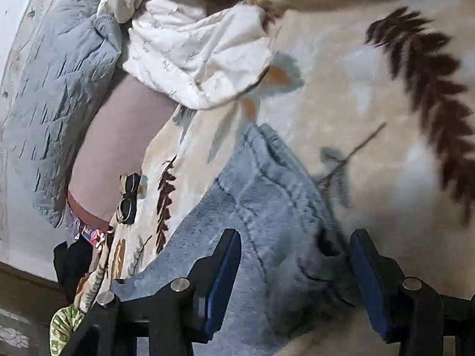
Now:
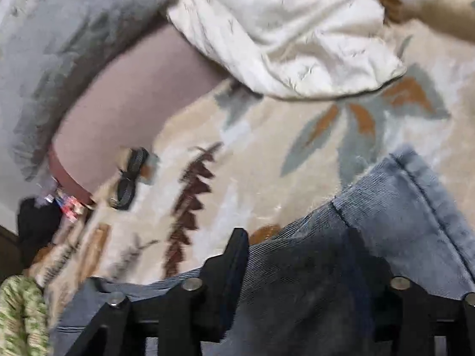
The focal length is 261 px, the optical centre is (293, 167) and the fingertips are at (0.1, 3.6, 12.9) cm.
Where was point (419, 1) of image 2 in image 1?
out of view
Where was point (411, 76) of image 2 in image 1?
[274, 63]
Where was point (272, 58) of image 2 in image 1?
[199, 79]
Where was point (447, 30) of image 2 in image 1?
[311, 8]
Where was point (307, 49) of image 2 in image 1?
[213, 66]
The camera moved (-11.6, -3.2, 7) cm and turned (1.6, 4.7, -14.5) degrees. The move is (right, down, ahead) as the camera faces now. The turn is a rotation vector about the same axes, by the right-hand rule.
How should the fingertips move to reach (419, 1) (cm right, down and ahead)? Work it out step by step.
In image 1: out of view, so can't triangulate
Estimated depth ≈ 20.7 cm
Right of the camera ≈ 13.1 cm
Down from the camera ≈ -17.3 cm
Offset = (right, down, depth) − fingertips = (13.1, -17.3, 20.7) − (0.1, 3.6, 12.9) = (13.0, -20.9, 7.8) cm
Between the fingers? no
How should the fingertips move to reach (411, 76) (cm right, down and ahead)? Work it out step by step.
In image 1: (274, 63)
Lens distortion: too large to triangulate
Estimated depth ≈ 20.1 cm
Right of the camera ≈ 10.3 cm
Down from the camera ≈ -8.0 cm
Offset = (right, down, depth) − fingertips = (10.3, -8.0, 20.1) − (0.1, 3.6, 12.9) = (10.2, -11.6, 7.2) cm
Between the fingers? no
